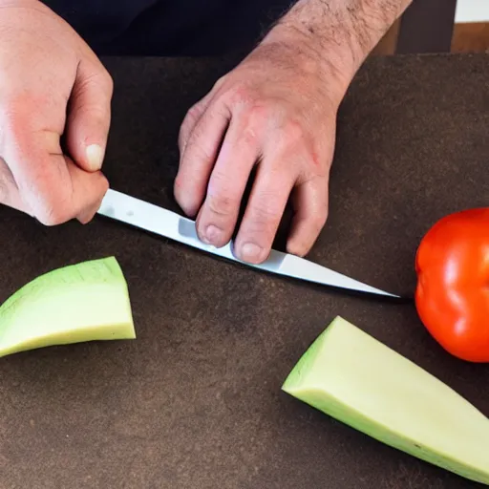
[INFO] the knife located at (189, 238) camera depth (mm): 741
